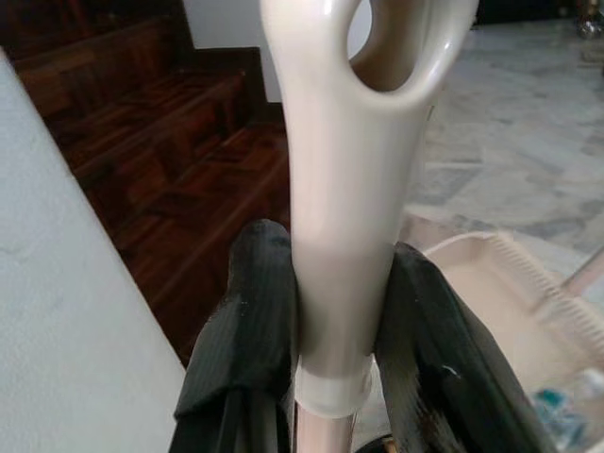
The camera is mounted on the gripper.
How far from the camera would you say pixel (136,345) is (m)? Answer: 0.298 meters
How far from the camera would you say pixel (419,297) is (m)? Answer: 0.069 meters
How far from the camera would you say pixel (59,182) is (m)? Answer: 0.231 meters
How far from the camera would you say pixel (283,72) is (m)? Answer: 0.061 meters
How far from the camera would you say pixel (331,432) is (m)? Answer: 0.110 meters
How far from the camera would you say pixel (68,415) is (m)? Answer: 0.256 meters
